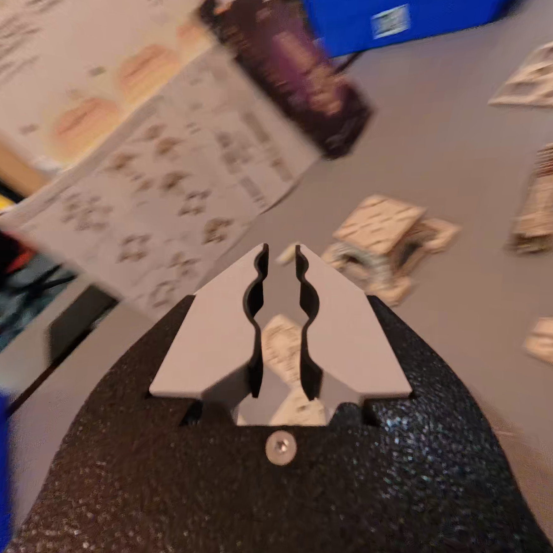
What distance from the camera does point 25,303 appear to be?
6.753 feet

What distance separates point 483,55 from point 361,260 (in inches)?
12.04

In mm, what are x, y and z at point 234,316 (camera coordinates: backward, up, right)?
(-87, -14, -14)

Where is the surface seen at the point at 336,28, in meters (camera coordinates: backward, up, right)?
(-0.424, 0.423, 0.103)

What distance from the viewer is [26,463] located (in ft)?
0.991

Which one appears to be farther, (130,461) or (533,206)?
(533,206)

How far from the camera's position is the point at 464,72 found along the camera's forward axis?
292 millimetres

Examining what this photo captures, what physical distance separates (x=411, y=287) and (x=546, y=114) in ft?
0.676

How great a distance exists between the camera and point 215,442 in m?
0.052

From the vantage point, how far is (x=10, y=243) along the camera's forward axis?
1422 millimetres

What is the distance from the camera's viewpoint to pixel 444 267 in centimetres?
19.7

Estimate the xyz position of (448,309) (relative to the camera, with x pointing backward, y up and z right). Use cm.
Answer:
(-18.1, -2.4, 12.6)

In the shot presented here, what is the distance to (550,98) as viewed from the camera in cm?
22.4

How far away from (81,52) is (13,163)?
0.127 meters

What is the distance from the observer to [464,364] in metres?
0.162

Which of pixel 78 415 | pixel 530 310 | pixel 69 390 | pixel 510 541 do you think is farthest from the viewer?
pixel 69 390

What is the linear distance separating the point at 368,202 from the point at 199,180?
18.8 centimetres

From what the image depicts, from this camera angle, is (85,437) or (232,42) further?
(232,42)

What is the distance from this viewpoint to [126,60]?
0.265 metres

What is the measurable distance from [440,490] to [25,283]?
2.957 m

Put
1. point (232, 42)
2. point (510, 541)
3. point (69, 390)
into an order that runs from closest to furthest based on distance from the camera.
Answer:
point (510, 541) < point (232, 42) < point (69, 390)

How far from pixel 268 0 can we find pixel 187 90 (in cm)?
13.7

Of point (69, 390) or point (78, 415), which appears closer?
point (78, 415)
